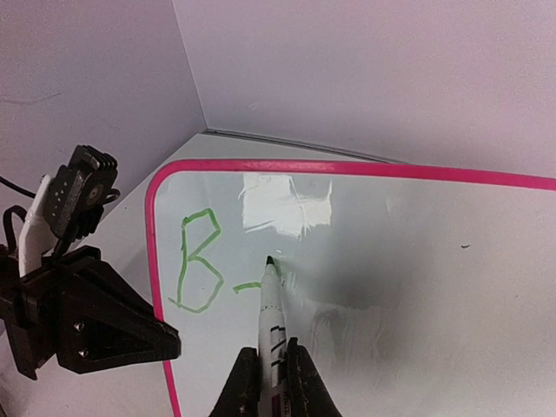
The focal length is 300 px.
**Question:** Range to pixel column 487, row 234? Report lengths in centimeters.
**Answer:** 12.1 cm.

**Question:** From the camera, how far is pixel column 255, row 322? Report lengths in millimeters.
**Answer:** 157 mm.

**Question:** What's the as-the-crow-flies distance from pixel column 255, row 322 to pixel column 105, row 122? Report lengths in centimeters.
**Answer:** 54.5 cm.

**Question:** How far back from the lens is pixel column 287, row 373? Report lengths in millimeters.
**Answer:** 78 mm.

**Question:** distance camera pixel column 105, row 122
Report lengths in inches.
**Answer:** 20.6 in.

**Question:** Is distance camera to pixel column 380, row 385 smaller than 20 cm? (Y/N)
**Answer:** Y.

